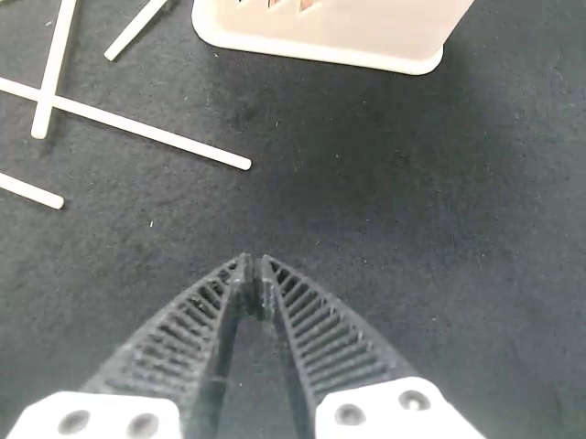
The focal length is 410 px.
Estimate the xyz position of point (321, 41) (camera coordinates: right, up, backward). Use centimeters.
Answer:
(1.8, 9.2, -22.3)

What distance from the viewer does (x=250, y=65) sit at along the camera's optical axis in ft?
0.739

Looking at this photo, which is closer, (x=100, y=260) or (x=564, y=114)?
(x=100, y=260)

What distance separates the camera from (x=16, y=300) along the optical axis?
173 mm

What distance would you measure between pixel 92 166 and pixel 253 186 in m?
0.076

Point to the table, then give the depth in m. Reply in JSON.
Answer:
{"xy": [412, 183], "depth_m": 0.215}

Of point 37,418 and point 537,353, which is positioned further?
point 537,353

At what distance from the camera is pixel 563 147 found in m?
0.234

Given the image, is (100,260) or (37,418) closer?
(37,418)

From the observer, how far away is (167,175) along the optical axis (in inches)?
7.84

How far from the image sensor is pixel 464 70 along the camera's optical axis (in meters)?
0.245

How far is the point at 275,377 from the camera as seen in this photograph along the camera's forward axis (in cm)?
17.5

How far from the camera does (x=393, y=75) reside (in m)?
0.236

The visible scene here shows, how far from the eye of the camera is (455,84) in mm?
240

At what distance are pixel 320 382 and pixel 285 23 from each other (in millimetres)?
182

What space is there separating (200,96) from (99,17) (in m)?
0.074

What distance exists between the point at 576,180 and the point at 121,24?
0.856 feet

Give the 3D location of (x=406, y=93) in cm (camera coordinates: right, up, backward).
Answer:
(6.7, 6.8, -23.3)
